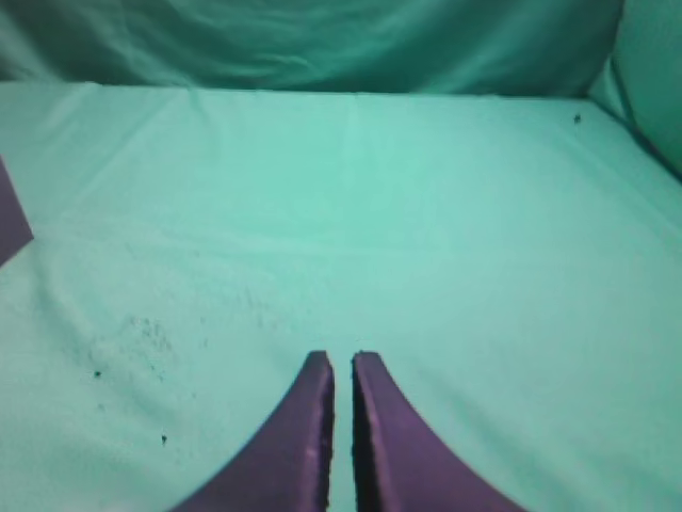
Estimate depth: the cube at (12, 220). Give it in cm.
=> Maybe 37.7 cm.
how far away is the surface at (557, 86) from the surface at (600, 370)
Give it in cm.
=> 38.1 cm
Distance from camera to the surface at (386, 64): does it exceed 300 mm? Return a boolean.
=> True
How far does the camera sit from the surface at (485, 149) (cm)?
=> Estimated at 48.4 cm.
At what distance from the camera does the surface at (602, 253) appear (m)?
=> Around 0.352 m.
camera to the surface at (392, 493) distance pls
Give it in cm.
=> It's about 6.3 cm away.
